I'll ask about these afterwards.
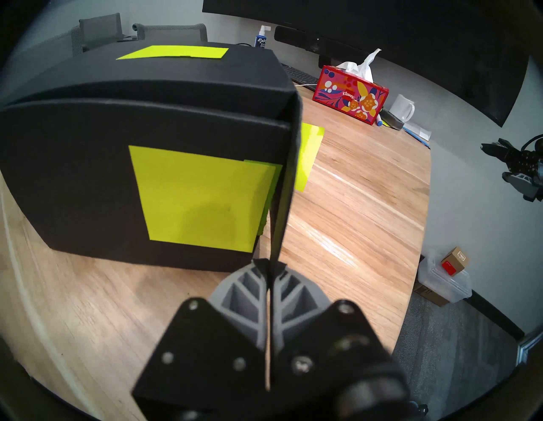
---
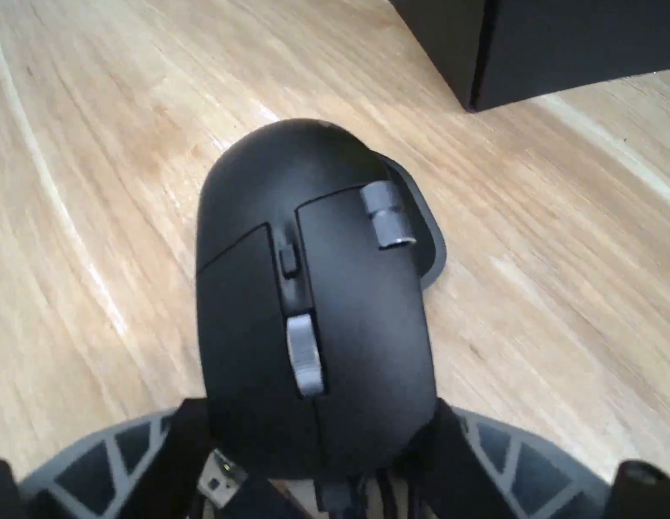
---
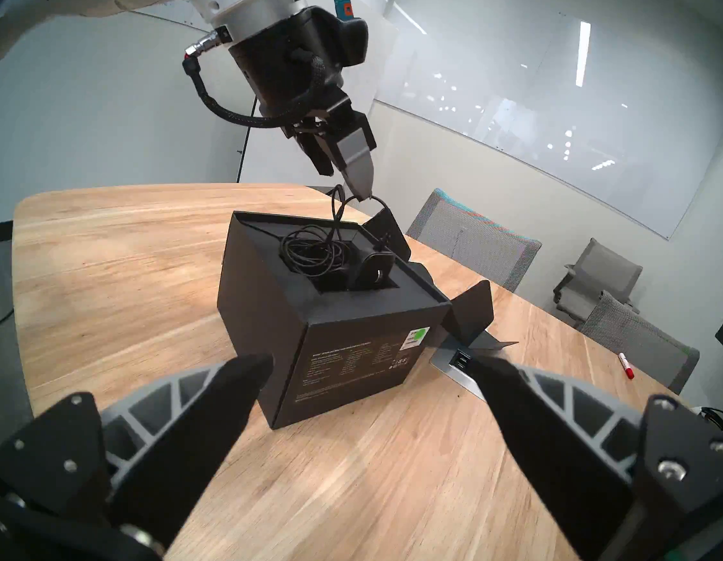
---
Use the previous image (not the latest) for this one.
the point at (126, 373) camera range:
14 cm
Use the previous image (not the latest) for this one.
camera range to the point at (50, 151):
19 cm
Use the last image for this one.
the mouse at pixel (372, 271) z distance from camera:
37 cm
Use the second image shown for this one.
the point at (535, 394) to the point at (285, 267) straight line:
9 cm
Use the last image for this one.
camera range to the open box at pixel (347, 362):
35 cm
